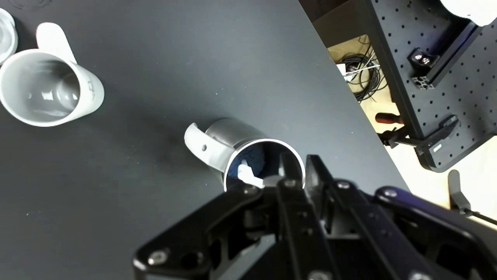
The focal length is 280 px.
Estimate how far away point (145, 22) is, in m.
0.447
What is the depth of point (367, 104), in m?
1.433
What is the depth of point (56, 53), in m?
0.344
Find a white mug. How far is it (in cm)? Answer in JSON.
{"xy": [51, 90], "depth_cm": 41.1}
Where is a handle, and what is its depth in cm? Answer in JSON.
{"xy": [52, 42], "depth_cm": 33.7}
